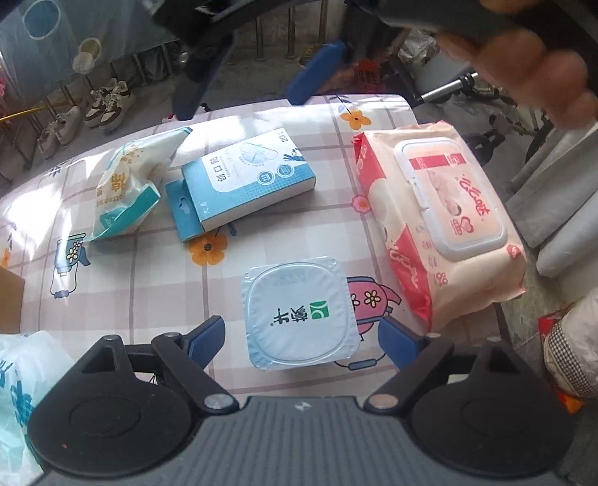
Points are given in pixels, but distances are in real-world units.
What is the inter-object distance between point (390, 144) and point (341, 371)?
0.20 m

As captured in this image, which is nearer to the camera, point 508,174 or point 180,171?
point 180,171

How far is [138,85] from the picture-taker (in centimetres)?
99.3

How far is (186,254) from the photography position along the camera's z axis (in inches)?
9.19

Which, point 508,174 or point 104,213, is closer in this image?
point 104,213

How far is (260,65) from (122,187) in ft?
3.78

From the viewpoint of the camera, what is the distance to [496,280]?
0.18 metres

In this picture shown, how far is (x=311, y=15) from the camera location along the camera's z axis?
3.024 ft

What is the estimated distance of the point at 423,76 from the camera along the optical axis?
1.972 ft

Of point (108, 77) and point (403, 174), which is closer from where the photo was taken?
point (403, 174)

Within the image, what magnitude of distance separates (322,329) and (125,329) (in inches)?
6.92

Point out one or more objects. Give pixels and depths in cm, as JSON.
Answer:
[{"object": "blue plaster box", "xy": [247, 183], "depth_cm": 23.6}, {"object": "checked tablecloth", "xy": [299, 221], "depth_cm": 24.9}, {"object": "white-teal tissue pack", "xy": [127, 191], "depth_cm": 21.0}, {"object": "pink wet-wipe pack", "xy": [437, 228], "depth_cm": 19.2}, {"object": "yogurt cup", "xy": [301, 312], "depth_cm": 15.6}]

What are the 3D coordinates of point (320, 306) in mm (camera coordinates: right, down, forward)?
(11, 29, 158)

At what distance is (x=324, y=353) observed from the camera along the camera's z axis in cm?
14.5

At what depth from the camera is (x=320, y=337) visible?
149 mm

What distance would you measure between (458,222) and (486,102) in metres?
1.42

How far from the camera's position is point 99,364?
71 mm

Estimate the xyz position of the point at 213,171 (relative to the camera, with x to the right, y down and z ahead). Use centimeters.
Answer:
(-8.1, -7.7, 23.9)
